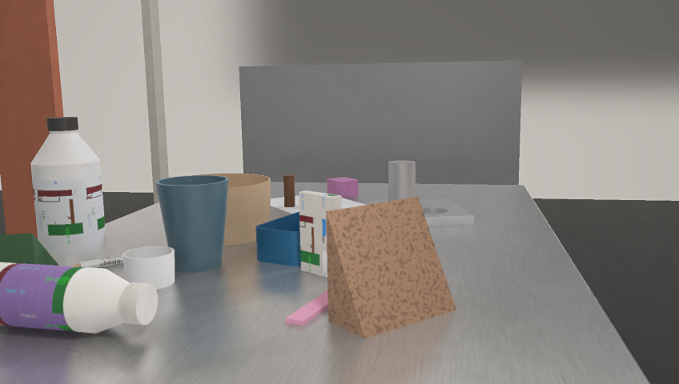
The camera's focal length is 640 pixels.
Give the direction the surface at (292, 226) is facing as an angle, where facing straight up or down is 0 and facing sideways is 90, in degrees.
approx. 90 deg
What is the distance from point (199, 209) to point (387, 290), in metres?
approx. 0.222 m
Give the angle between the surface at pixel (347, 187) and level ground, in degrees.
approx. 90 deg
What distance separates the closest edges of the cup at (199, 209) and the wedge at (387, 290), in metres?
approx. 0.176 m
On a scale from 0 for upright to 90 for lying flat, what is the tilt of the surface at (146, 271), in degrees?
approx. 2 deg
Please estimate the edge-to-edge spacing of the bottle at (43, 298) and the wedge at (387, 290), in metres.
approx. 0.128 m
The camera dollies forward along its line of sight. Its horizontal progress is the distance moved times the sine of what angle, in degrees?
approx. 80 deg
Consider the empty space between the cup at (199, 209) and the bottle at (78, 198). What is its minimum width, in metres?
approx. 0.076 m
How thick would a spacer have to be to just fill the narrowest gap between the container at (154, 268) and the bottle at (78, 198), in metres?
approx. 0.088 m
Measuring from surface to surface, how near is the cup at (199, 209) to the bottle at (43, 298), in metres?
approx. 0.125 m
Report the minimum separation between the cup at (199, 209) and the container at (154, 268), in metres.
approx. 0.014 m
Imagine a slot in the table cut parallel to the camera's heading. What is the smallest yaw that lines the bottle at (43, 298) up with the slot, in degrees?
approx. 76 deg
